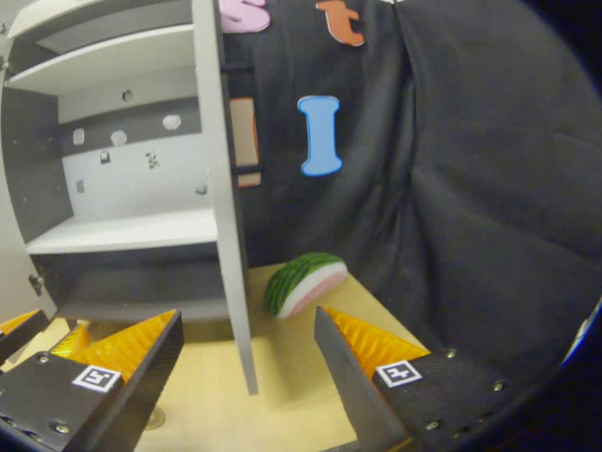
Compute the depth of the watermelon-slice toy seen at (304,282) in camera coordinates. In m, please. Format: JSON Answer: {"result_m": 0.663}
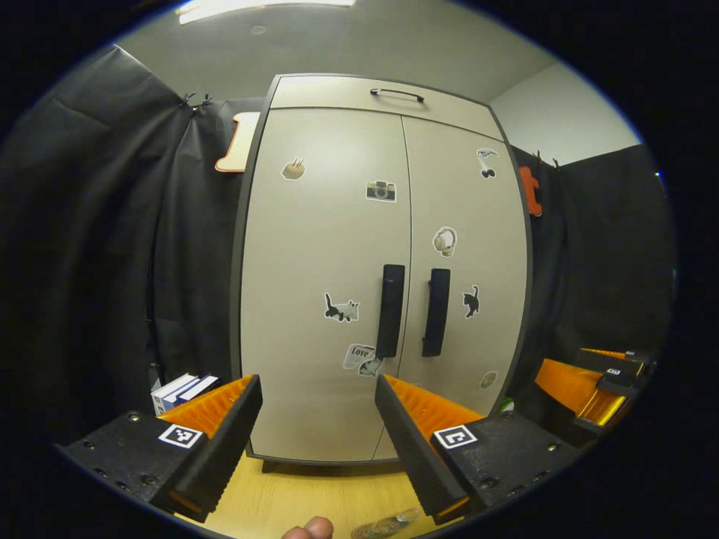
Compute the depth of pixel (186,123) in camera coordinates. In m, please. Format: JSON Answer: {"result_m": 0.536}
